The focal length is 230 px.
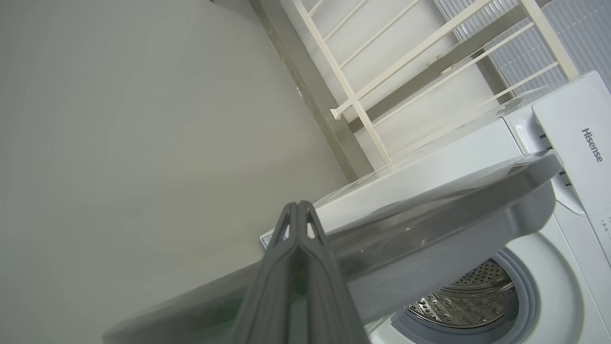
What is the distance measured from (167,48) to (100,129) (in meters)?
0.369

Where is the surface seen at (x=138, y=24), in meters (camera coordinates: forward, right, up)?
(0.696, -0.520, 0.445)

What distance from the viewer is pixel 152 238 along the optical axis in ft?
1.697

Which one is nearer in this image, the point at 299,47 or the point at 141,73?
the point at 141,73

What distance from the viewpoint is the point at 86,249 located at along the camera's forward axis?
1.409 feet

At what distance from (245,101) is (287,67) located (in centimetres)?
36.2

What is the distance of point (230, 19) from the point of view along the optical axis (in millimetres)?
1022

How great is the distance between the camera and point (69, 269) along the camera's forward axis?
0.401m

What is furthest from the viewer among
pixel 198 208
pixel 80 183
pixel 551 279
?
pixel 198 208

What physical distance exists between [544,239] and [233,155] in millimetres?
748

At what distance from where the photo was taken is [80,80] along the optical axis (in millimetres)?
528

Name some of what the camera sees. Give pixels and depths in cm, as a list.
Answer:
- white railing [354,99]: 92.6 cm

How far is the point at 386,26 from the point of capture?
843mm

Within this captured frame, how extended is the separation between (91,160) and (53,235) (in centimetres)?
16.7

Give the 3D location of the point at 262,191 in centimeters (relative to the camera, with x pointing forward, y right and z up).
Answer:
(78.5, -14.2, -8.8)

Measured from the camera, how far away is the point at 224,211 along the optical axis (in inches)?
26.35

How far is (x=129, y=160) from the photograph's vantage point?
547 millimetres

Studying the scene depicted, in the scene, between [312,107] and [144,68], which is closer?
[144,68]
